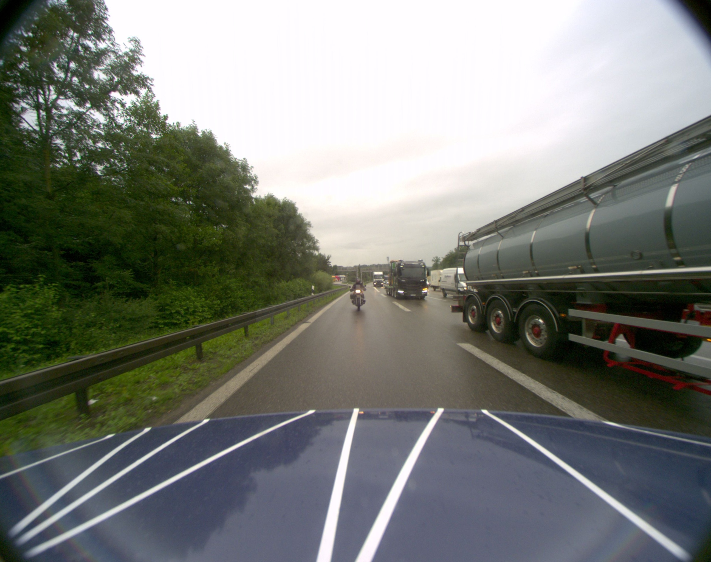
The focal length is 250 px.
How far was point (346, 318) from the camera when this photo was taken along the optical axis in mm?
11105

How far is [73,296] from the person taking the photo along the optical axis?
8.75 meters

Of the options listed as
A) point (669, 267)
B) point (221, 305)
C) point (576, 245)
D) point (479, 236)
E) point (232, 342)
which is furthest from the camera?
point (221, 305)

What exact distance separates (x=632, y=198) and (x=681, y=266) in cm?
119

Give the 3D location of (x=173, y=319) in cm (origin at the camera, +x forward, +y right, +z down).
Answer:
(1108, -813, 156)

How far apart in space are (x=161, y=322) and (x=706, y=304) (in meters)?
14.9

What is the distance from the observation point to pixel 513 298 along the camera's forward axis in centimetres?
689

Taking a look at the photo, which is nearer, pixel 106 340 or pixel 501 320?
pixel 501 320

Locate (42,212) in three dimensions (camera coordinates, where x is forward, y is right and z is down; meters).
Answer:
(6.75, -8.50, -1.93)

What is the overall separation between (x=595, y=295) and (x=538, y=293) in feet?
3.72

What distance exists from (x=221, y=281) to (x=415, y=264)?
14.1m

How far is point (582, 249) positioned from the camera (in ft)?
13.1

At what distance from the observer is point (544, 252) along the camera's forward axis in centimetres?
485

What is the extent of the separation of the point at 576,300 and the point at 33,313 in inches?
468

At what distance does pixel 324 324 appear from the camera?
9850mm

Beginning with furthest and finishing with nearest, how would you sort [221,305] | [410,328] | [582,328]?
1. [221,305]
2. [410,328]
3. [582,328]

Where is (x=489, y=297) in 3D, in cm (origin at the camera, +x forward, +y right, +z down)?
(796, 422, 43)

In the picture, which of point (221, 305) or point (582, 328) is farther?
point (221, 305)

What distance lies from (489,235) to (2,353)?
12259 mm

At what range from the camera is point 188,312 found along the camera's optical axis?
37.9ft

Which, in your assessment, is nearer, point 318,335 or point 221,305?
point 318,335

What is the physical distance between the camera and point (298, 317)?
35.5 ft

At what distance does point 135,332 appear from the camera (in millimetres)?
8568
